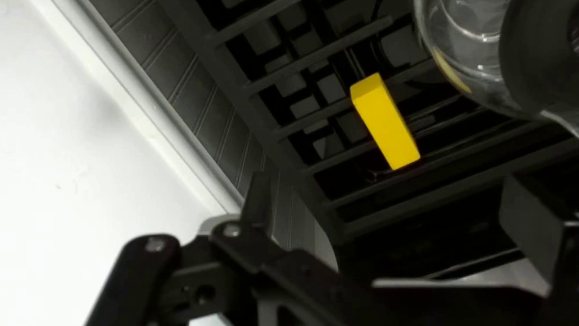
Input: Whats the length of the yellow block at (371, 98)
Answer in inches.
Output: 3.3in
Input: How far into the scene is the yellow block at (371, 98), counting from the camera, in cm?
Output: 33.8cm
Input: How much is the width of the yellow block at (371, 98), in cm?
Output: 2.8cm
